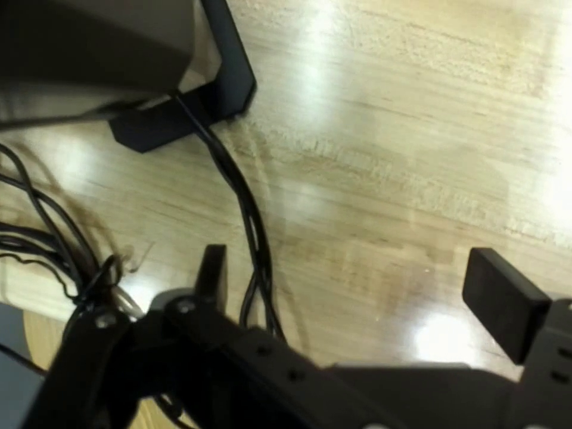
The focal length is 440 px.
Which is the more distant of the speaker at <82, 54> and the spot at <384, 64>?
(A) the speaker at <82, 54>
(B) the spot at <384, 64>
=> B
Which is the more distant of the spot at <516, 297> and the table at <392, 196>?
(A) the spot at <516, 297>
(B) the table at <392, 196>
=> B
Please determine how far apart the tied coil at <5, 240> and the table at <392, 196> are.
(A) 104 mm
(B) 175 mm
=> B
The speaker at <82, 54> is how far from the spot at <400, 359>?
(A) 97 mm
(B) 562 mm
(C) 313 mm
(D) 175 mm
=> D
